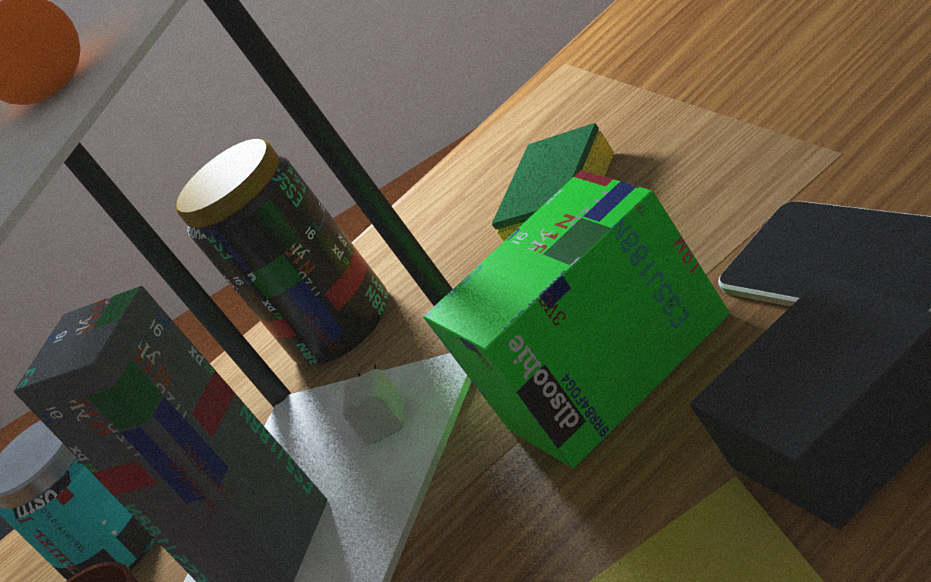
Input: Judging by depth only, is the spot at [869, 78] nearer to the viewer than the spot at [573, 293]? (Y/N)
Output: N.
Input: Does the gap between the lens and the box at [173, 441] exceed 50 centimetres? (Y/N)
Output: Y.
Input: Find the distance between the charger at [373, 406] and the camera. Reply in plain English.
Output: Depth: 100.6 centimetres.
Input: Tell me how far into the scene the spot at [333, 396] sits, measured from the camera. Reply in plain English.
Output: Approximately 109.9 centimetres.
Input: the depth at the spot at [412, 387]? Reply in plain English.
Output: Estimated at 105.0 centimetres.
